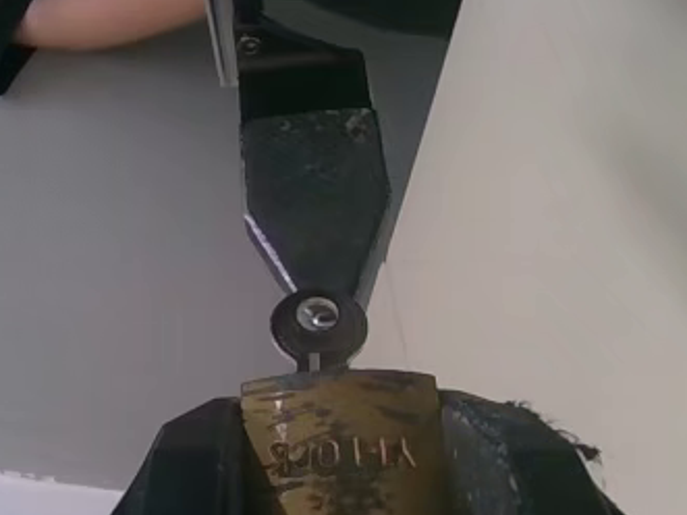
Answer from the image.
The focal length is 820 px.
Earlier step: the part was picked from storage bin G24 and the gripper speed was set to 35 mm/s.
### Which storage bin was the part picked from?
Bin G24

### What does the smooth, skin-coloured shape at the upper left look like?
It looks like part of a person's bare arm or hand.

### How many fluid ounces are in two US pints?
There are 32 US fluid ounces in two US pints.

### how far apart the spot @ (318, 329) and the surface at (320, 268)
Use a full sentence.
The vector from the spot @ (318, 329) to the surface at (320, 268) has a length of 1.1 centimetres.

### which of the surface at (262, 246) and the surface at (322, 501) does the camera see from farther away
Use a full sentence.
Of the surface at (262, 246) and the surface at (322, 501), the camera is farther from the surface at (262, 246).

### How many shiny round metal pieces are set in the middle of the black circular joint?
There is one shiny round metal piece in the joint.

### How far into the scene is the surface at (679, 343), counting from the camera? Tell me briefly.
The surface at (679, 343) is at a depth of 24.9 centimetres.

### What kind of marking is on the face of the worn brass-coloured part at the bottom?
Lettering

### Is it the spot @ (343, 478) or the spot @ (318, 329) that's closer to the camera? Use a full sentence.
Of the spot @ (343, 478) and the spot @ (318, 329), the camera is closer to the spot @ (343, 478).

